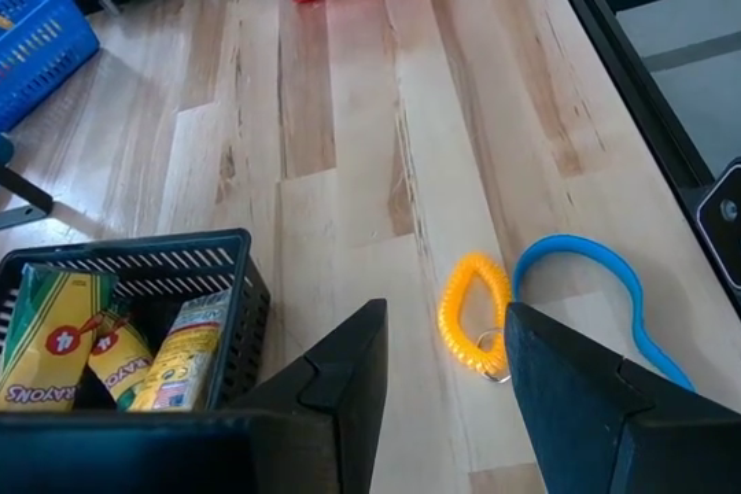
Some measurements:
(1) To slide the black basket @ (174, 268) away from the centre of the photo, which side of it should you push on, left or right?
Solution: right
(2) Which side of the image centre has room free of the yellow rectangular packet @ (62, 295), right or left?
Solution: right
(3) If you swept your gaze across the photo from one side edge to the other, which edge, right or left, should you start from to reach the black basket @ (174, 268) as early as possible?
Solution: left
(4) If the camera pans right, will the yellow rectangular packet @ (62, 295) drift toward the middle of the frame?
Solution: no
